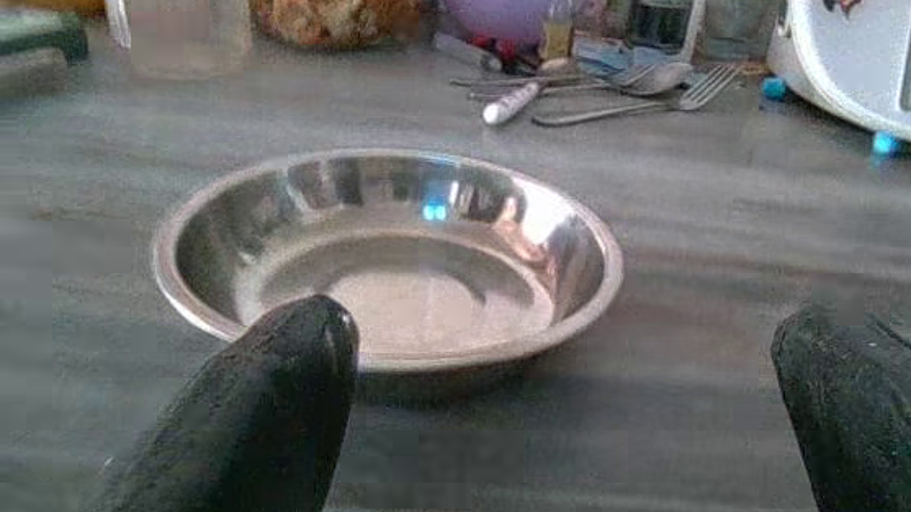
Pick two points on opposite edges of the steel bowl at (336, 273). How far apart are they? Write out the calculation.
Actual size ≈ 12.8 cm
Edge pixels: (154, 273), (622, 273)
Apparent size = 622 - 154 = 468 px
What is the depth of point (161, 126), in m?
0.344
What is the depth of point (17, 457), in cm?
15.5
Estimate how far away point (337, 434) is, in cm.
9.4
